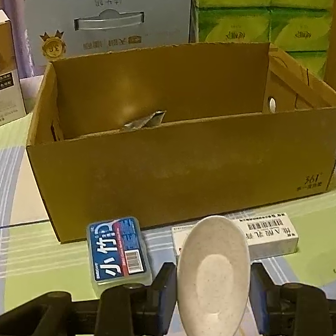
Q: Next: depth of the light blue carton located at x=110, y=19 minus depth of the white speckled spoon located at x=213, y=276. Reply in plain English.
A: 370 millimeters more distance.
Q: Next: depth of the point at x=181, y=221 minus depth of the white labelled carton located at x=269, y=236. Reply in plain English.
A: 60 millimeters more distance.
Q: Next: depth of the blue small case located at x=121, y=252 minus depth of the point at x=218, y=307. Reply in plain English.
A: 180 millimeters more distance.
Q: Distance between the open cardboard box located at x=190, y=164 and the white speckled spoon located at x=213, y=276 please
Reply in plain English.
A: Somewhere around 198 millimeters.
